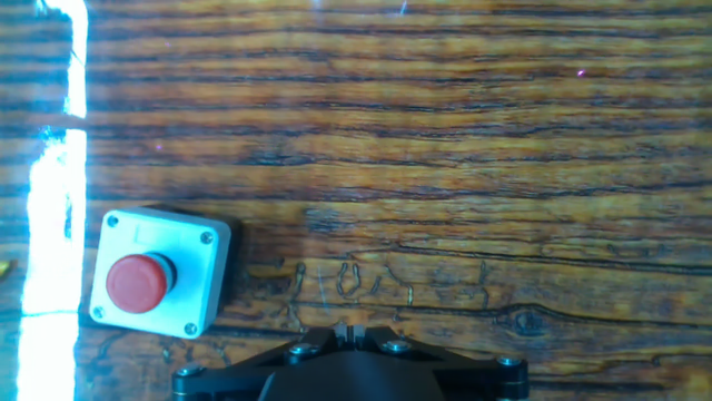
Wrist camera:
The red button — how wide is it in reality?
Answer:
3.2 cm
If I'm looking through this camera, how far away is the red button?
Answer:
28.2 cm
